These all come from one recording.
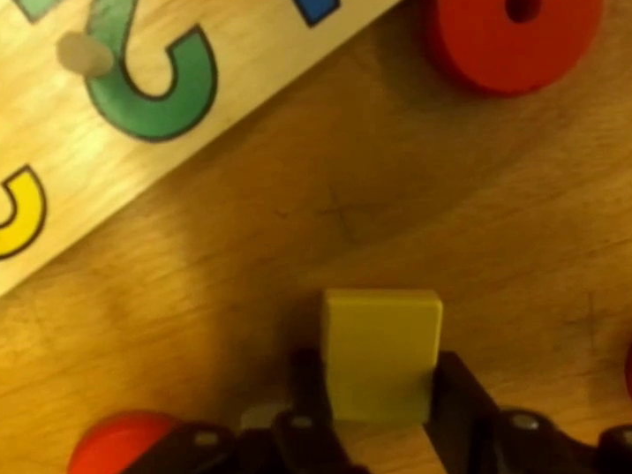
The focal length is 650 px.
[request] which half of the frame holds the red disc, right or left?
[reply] left
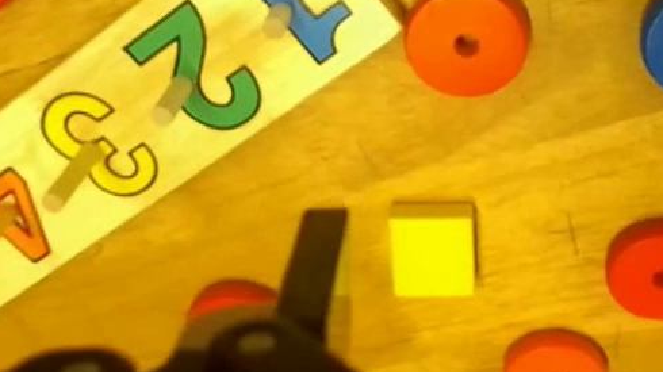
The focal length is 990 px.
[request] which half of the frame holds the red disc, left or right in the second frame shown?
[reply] right
